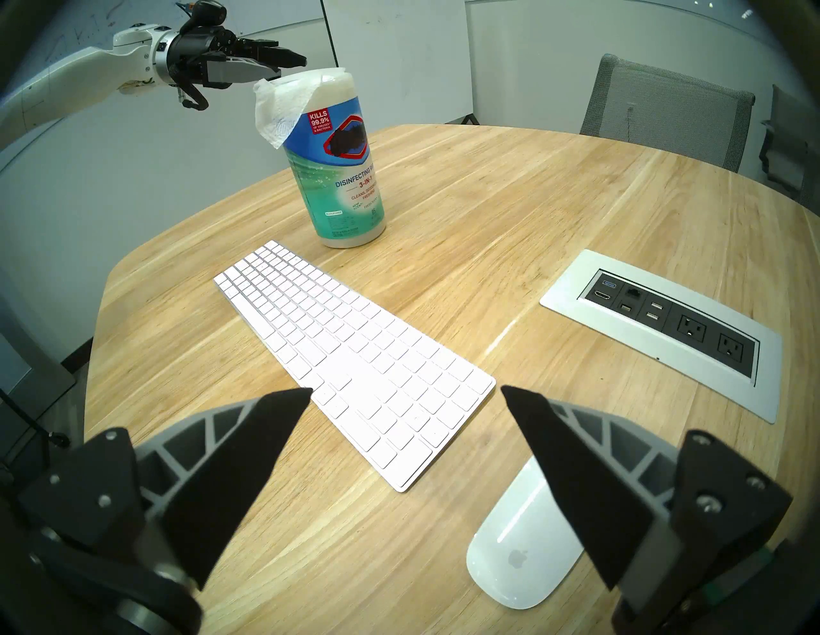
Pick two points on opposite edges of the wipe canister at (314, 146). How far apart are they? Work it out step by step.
Real size ≈ 21.7 cm
Edges: (298, 73), (338, 247)
Apparent size = √((338 - 298)² + (247 - 73)²) = 179 px
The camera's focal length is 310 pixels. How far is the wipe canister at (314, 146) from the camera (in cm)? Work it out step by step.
Depth = focal length × real size / apparent size = 310 × 21.7 / 179 = 37.6 cm
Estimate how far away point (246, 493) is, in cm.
7.5
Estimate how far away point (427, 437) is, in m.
0.231
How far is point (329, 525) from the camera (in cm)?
20.0
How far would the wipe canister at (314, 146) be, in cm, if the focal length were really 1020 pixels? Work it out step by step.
Depth = focal length × real size / apparent size = 1020 × 21.7 / 179 = 123.7 cm
